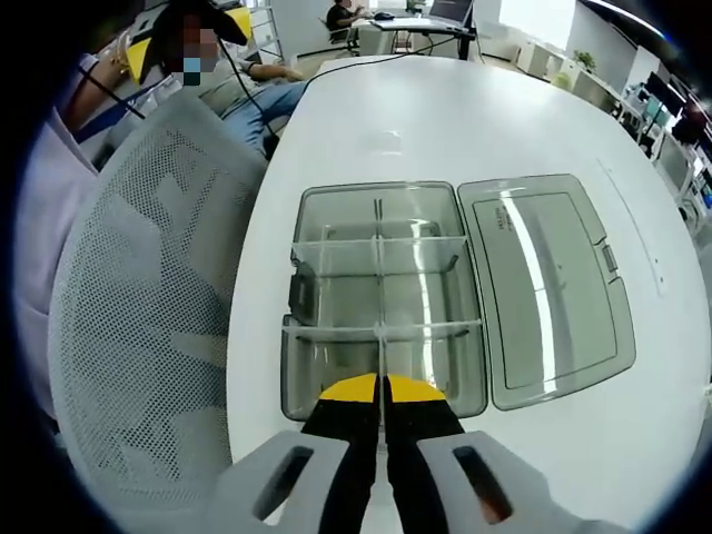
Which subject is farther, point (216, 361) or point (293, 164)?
point (293, 164)

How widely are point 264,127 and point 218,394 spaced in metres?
1.030

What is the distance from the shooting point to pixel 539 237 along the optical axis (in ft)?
0.458

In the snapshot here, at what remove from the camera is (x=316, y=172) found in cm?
24.3

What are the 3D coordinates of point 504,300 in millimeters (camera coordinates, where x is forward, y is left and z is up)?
(131, -82, -19)

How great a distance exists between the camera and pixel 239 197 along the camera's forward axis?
24.9 centimetres

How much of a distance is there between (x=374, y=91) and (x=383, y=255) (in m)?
0.356

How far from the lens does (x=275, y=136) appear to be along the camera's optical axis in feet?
2.792

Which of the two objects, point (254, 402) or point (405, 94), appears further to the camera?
point (405, 94)

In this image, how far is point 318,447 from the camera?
0.051 metres

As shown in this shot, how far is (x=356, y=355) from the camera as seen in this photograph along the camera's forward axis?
0.532 ft

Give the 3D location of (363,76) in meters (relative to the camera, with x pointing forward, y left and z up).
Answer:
(0.377, 0.024, 0.420)

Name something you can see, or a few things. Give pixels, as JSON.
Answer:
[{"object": "thin clear divider", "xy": [381, 284]}, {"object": "grey mesh chair", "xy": [145, 312]}, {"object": "clear grey compartment box", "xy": [378, 190]}]

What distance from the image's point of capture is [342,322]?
0.175 meters

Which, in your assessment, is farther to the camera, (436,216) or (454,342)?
(436,216)

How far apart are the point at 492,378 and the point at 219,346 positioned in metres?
0.245

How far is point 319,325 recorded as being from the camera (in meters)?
0.174

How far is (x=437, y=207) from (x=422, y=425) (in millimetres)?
159
